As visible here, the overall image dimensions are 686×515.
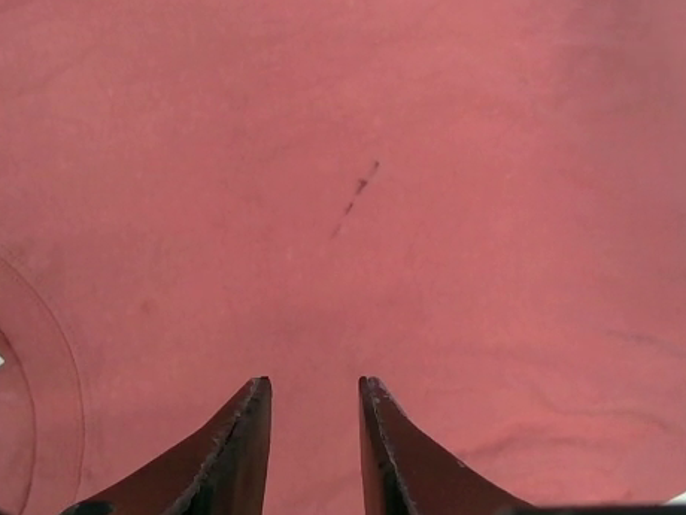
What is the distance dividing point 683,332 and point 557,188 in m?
0.151

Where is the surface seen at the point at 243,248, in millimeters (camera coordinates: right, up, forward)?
(-50, 4, 296)

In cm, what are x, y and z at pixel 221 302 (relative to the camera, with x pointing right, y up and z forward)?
(-6.0, -2.2, 28.9)

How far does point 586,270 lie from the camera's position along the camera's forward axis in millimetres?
380

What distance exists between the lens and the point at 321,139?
31.8cm

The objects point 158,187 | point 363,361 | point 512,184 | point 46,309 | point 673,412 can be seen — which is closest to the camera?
point 46,309

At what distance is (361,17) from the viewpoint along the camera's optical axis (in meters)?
0.336

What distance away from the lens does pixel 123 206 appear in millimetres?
276

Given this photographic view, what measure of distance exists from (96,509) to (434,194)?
0.291 meters

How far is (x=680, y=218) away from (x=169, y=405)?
37.6 cm

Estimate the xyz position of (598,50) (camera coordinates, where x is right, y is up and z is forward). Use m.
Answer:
(0.176, 0.142, 0.403)

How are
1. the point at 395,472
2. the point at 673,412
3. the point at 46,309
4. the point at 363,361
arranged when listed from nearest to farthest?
the point at 395,472, the point at 46,309, the point at 363,361, the point at 673,412

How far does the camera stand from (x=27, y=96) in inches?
10.43

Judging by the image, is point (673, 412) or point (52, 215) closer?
point (52, 215)

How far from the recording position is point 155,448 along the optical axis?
269 millimetres

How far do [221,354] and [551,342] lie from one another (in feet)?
0.676

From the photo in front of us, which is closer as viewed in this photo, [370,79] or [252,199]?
[252,199]

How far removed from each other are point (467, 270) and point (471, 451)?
10.6 cm

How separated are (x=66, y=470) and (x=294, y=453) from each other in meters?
0.107

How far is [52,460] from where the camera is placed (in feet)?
0.823

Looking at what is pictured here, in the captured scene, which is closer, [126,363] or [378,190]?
[126,363]

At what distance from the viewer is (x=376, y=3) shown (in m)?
0.341

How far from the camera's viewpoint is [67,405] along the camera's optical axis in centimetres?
25.7
